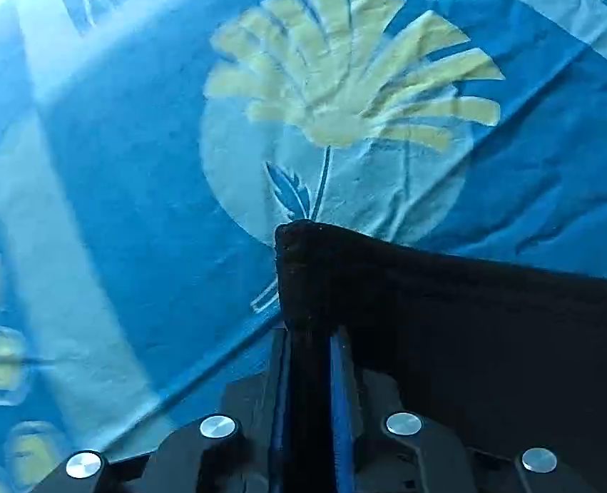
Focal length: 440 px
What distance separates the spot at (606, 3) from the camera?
About 16.7 centimetres
